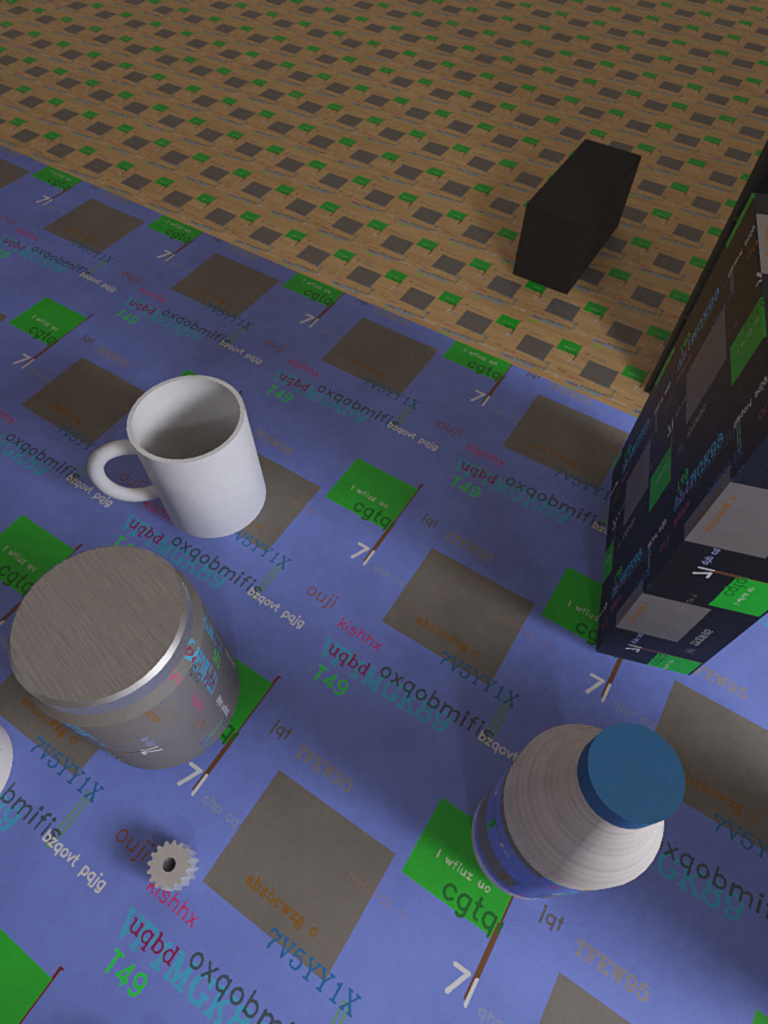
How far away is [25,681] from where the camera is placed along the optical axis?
28.0 cm

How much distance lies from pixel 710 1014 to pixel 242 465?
1.292ft

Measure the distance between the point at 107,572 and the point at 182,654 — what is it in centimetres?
5.6

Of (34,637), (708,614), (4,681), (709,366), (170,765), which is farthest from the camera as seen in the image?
(4,681)

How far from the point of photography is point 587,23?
9.246ft

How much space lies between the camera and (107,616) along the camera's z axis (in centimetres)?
29.7

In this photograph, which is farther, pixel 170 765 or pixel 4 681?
pixel 4 681

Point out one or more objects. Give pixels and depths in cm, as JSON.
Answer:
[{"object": "jar", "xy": [125, 656], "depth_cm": 28.6}, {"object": "mug", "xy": [187, 431], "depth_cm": 46.4}]

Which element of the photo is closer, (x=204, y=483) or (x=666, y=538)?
(x=666, y=538)

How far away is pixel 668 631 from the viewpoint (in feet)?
1.20

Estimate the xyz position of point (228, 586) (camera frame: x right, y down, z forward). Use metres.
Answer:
(-0.108, 0.052, 0.440)

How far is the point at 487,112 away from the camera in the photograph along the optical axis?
2.38 meters

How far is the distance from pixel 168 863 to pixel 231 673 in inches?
4.06

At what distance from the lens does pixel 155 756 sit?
34.4 cm

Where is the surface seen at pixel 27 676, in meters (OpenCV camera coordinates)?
(-0.158, 0.073, 0.281)

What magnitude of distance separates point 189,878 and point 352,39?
128.18 inches

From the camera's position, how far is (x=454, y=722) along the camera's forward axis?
0.39 m

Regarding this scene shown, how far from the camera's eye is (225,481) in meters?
0.41
